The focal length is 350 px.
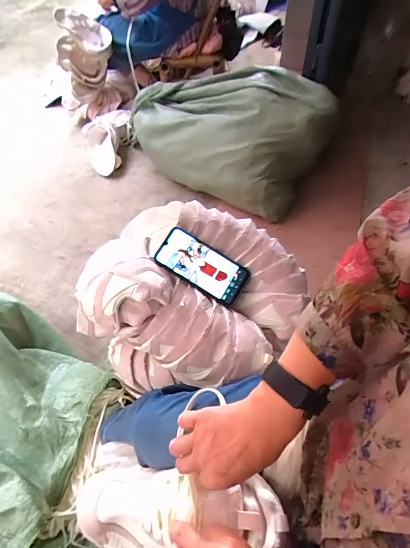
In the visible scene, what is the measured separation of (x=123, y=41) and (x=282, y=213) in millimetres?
1079

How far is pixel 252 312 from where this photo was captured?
0.648 meters

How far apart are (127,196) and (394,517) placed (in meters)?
1.394

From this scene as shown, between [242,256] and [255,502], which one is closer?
[255,502]

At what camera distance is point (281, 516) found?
0.379m

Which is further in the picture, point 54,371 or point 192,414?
point 54,371

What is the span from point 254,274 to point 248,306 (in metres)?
0.059

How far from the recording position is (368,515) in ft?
0.957

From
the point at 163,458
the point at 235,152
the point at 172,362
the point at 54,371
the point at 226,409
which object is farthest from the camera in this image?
the point at 235,152

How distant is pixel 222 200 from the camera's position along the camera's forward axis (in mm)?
1358

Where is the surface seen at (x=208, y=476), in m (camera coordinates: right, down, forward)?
(0.003, 0.196, 0.339)

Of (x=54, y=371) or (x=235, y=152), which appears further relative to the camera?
(x=235, y=152)

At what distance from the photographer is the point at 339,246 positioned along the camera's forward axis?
1284 mm

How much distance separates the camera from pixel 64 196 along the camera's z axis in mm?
1540

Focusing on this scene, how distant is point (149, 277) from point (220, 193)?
771mm

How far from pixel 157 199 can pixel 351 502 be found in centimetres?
130.3

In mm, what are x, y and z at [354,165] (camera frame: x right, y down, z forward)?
(632, -457, 1478)

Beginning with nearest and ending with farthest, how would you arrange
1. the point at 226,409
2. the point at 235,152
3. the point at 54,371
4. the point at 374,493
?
the point at 374,493 < the point at 226,409 < the point at 54,371 < the point at 235,152

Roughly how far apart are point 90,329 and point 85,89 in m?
1.381

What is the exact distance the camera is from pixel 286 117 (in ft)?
3.620

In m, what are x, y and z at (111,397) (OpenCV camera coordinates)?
(-0.212, 0.279, 0.796)

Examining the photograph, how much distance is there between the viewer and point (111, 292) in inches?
22.22

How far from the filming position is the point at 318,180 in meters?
1.331
